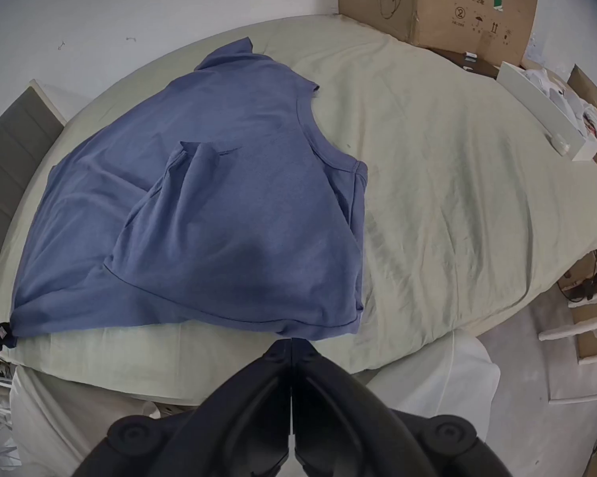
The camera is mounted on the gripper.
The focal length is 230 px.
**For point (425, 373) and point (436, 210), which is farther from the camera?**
Point (436, 210).

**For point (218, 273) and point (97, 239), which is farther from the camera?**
Point (97, 239).

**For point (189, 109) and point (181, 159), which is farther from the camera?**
Point (189, 109).

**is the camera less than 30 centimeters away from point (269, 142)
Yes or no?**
Yes.

